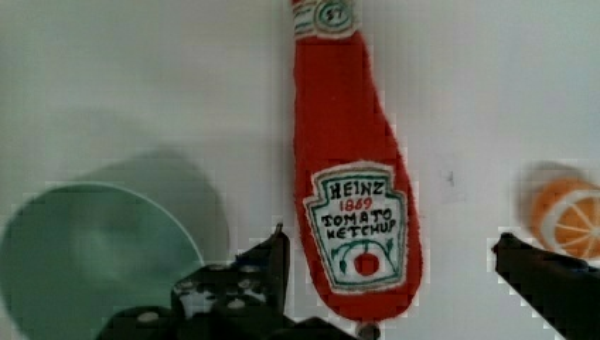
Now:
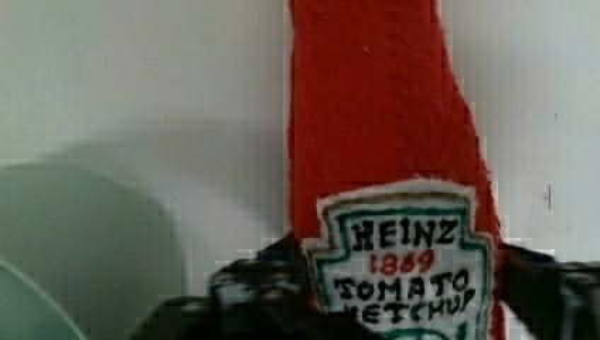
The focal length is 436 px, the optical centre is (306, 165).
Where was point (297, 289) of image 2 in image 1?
on the gripper
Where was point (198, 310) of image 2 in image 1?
on the gripper
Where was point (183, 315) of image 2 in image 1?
on the gripper
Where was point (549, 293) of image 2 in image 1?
on the gripper
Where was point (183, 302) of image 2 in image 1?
on the gripper
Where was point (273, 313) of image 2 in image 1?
on the gripper
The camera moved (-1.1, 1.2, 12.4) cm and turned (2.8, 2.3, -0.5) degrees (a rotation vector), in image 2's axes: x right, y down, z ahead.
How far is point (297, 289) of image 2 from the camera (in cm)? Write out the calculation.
Match in image 1: it moves with the camera, so can't triangulate
Estimated depth ≈ 11.2 cm
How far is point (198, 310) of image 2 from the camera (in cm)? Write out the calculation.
Match in image 1: it moves with the camera, so can't triangulate
Estimated depth ≈ 9.9 cm
